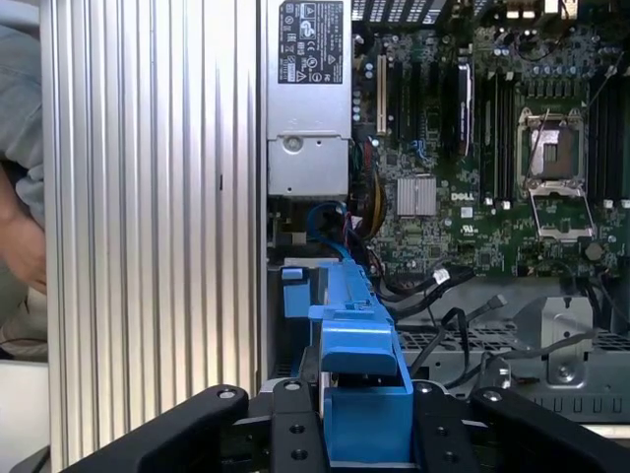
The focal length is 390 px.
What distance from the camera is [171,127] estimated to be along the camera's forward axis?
466 mm

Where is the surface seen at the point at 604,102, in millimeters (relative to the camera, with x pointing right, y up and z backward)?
(324, 155, -431)

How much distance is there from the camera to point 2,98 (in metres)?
0.542

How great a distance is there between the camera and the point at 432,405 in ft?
0.344

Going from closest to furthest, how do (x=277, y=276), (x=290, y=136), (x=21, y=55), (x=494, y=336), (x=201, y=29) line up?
(x=290, y=136)
(x=277, y=276)
(x=494, y=336)
(x=201, y=29)
(x=21, y=55)

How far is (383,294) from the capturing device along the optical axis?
447mm

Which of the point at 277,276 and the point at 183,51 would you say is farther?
the point at 183,51

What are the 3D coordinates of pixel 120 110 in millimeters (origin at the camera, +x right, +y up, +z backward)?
(-235, 157, -465)

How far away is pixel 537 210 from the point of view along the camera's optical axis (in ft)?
1.461

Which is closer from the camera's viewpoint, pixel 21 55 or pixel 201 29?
pixel 201 29

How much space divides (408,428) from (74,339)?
50.4 centimetres

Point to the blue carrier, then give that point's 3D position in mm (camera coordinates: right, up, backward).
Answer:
[360,355], at (12, -31, -104)

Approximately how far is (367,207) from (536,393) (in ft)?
0.792

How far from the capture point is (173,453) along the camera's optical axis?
87 millimetres

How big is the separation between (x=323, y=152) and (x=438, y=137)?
19.8cm

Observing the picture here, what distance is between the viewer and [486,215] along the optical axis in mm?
446

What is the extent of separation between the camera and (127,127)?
1.525 ft

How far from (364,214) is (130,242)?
0.946 feet
